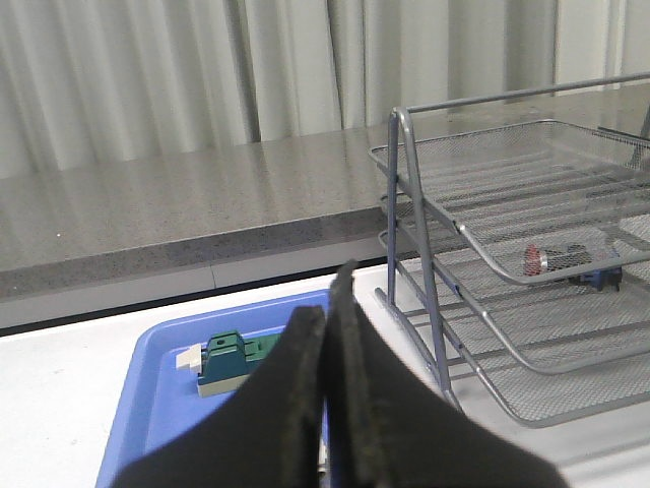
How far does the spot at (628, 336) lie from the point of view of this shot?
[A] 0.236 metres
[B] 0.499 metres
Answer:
B
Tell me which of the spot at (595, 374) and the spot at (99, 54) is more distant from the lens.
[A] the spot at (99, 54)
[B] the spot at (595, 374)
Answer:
A
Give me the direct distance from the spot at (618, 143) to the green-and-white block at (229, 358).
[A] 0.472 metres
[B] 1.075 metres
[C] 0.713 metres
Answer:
A
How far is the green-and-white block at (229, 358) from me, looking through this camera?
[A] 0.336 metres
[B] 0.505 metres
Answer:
B
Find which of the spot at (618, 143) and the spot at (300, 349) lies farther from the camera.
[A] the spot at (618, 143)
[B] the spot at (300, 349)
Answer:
A
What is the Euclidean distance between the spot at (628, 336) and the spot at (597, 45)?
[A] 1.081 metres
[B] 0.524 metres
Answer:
A
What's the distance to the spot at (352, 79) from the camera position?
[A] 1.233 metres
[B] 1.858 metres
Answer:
A
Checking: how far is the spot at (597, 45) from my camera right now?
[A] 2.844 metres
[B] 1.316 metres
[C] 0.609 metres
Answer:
B
